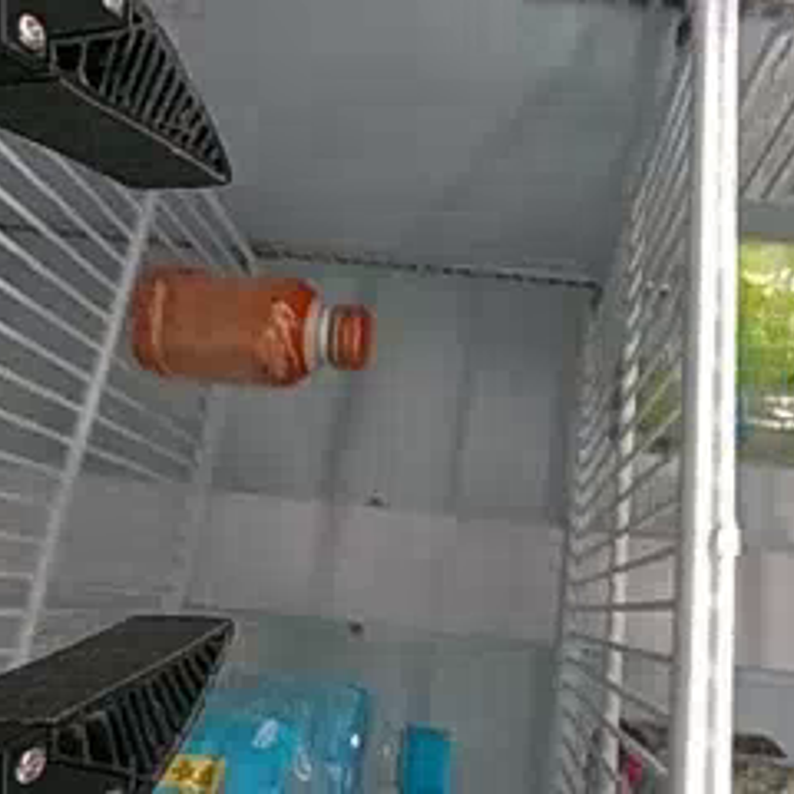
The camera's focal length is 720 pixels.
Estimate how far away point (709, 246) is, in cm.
22.5
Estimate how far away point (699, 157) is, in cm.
23.6
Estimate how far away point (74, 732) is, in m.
0.122
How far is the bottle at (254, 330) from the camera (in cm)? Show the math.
Real span ≈ 13.0 cm
Edge pixels: (133, 318), (373, 342)
Span in the image = sqrt((373 - 133)^2 + (342 - 318)^2) = 241 px
Depth = focal length * real span / span in the image = 720 * 13.0 / 241 = 38.8 cm
